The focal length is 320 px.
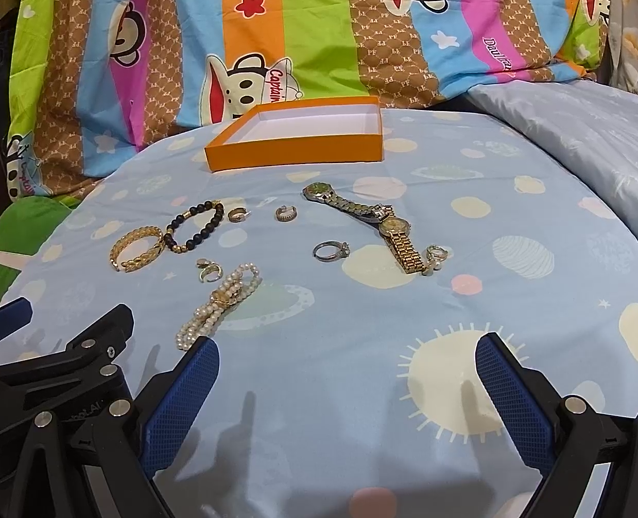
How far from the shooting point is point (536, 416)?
6.1 cm

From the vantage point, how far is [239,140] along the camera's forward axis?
440 millimetres

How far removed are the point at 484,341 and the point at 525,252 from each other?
0.445ft

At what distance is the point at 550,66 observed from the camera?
0.544m

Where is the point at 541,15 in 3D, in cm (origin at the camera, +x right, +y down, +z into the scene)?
(57.6, -65.5, 49.9)

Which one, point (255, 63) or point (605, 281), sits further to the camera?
point (255, 63)

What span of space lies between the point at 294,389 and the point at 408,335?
2.62 inches

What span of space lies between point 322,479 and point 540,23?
39.37 inches

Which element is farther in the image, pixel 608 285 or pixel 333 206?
pixel 333 206

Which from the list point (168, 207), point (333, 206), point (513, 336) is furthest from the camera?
point (168, 207)

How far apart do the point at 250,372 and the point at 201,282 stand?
0.088 m

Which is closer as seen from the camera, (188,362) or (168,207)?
(188,362)

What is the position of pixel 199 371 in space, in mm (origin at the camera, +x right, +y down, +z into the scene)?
(-40, 37, 96)

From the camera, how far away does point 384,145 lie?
368 mm

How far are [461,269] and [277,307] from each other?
0.120 meters

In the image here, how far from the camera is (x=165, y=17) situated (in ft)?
1.780

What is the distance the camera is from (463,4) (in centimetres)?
52.7

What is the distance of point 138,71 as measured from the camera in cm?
60.4

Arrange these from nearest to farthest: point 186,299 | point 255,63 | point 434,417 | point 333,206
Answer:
point 434,417 → point 186,299 → point 333,206 → point 255,63

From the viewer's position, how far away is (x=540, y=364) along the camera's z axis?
132mm

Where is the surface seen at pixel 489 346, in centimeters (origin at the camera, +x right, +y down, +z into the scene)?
(5.8, 3.1, 9.6)

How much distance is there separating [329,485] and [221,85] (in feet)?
2.206

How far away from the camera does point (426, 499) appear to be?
0.099 metres
